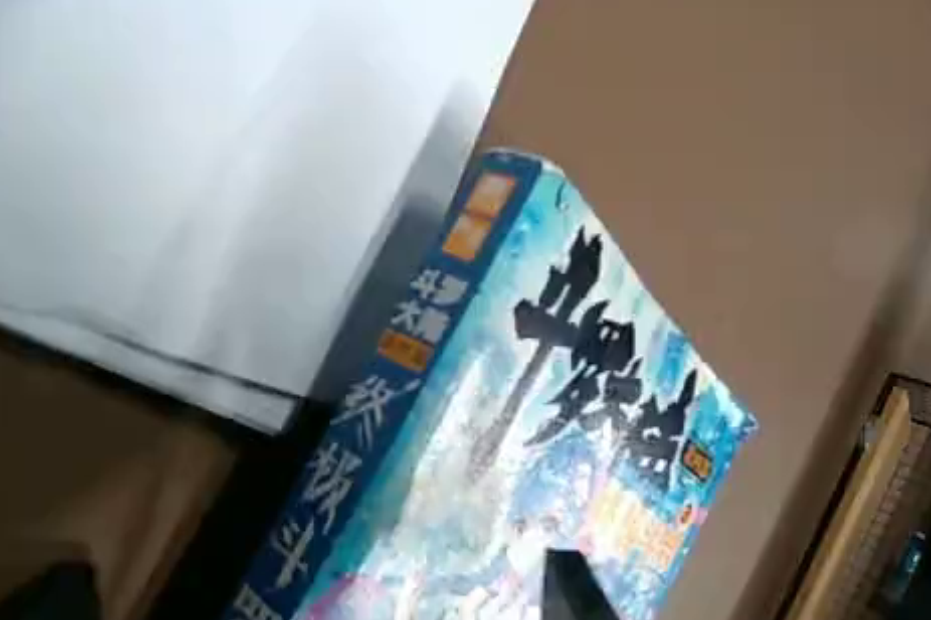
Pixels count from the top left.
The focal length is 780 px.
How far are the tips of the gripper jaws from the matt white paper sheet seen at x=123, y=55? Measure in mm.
approx. 101 millimeters

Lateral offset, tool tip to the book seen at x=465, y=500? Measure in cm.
right 2.8 centimeters

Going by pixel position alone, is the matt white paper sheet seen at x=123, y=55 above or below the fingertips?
above

